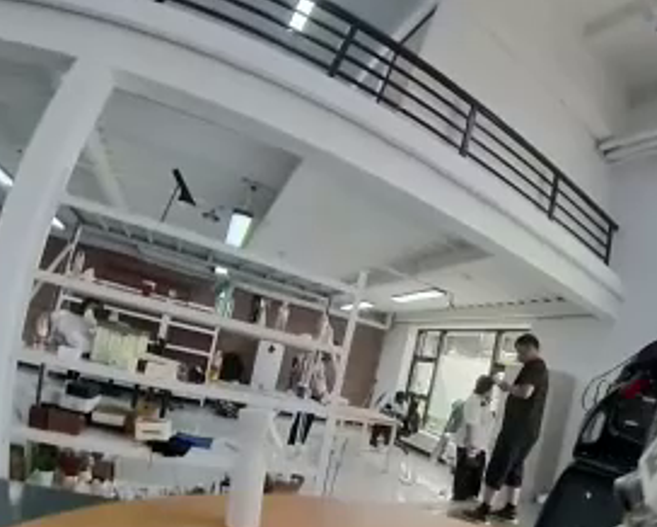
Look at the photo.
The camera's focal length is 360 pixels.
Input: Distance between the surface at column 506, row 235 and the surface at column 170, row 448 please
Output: approx. 2.98 meters
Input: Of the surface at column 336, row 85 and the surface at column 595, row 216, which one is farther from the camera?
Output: the surface at column 595, row 216
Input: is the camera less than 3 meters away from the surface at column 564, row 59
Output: no
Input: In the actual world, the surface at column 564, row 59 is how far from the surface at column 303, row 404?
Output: approx. 4.99 meters
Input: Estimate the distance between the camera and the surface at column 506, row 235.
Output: approx. 2.97 meters
